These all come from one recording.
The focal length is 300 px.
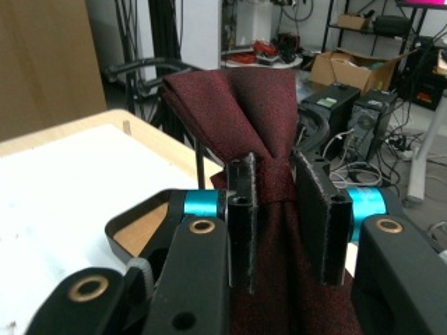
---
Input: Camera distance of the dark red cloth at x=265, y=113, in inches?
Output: 5.0 inches
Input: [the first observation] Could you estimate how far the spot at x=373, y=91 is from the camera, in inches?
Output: 64.0 inches
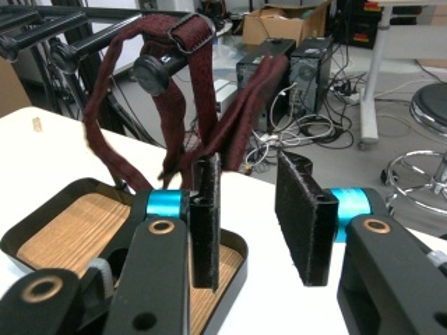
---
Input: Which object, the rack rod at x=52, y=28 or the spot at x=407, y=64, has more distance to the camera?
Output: the spot at x=407, y=64
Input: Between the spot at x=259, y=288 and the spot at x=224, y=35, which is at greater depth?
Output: the spot at x=224, y=35
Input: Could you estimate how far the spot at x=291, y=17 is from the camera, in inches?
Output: 90.5 inches
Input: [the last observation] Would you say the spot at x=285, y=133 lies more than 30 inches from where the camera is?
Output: yes
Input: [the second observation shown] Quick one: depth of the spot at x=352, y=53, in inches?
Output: 91.3 inches
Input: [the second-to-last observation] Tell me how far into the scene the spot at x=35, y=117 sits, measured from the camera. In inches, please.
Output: 68.2 inches
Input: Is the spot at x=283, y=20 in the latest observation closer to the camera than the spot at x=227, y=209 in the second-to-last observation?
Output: no
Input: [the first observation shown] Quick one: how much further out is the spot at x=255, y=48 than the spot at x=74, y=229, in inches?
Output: 92.8 inches
